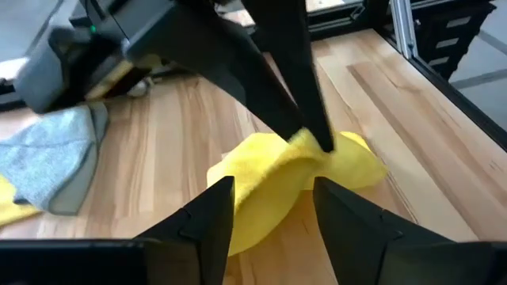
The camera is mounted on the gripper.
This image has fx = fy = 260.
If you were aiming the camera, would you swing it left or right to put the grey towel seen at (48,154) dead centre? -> Left.
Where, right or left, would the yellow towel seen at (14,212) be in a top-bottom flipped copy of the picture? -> Left.
